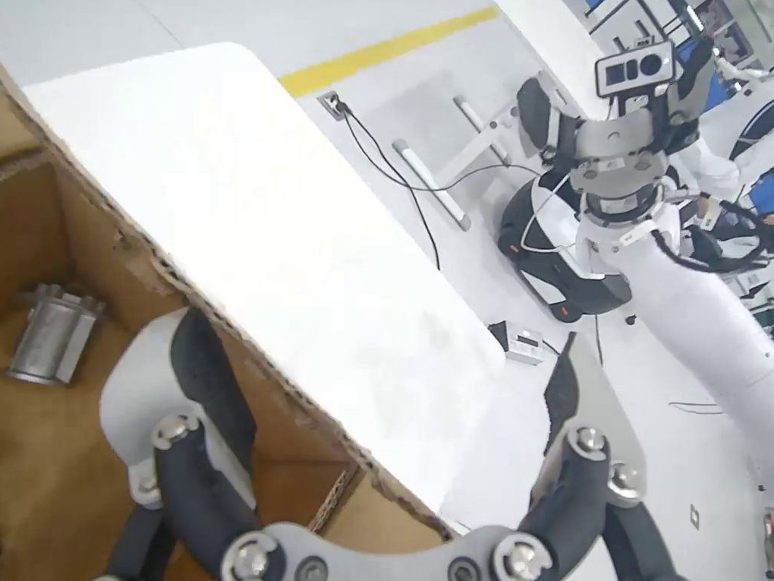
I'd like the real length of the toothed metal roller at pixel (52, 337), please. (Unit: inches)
around 2.4 in
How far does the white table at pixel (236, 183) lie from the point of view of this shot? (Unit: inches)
around 15.6 in
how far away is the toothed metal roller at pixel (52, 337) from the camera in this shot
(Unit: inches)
around 9.0 in
